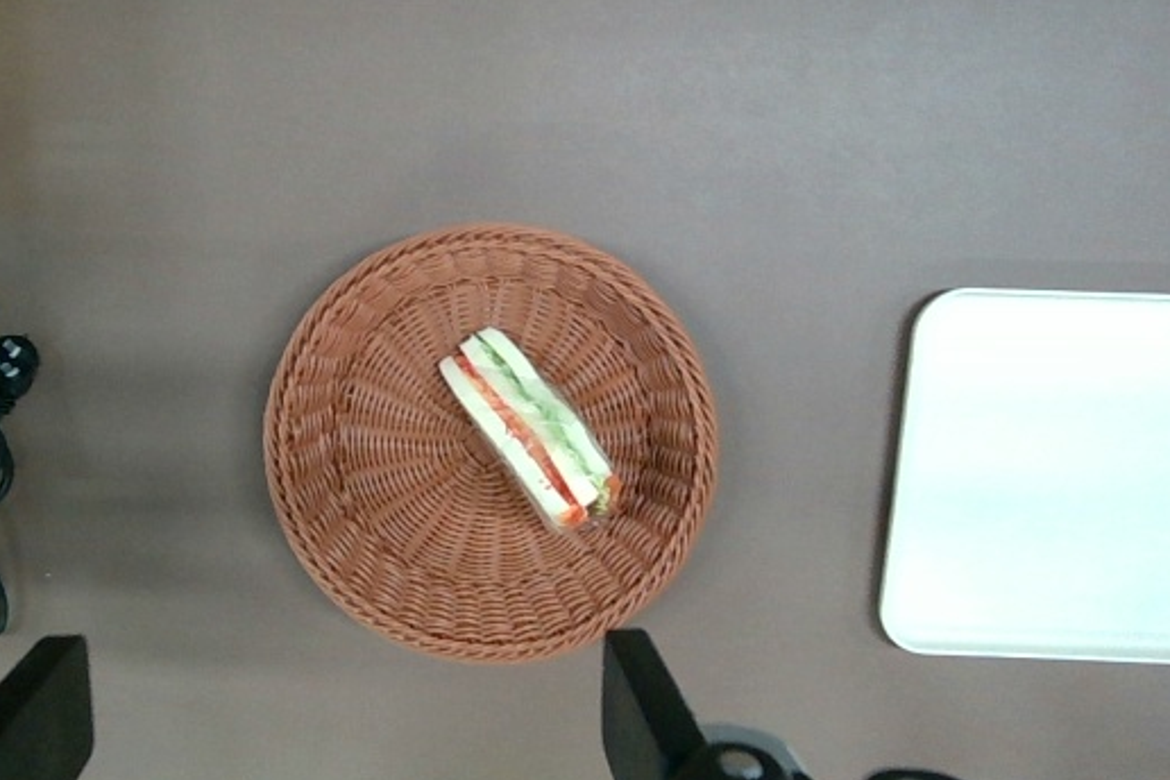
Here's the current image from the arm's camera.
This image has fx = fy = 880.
To fit around the round reddish-brown basket, the fingers should spread 292mm.
Between the cream tray and the sandwich, the one closer to the camera is the sandwich.
The round reddish-brown basket is at a depth of 620mm.
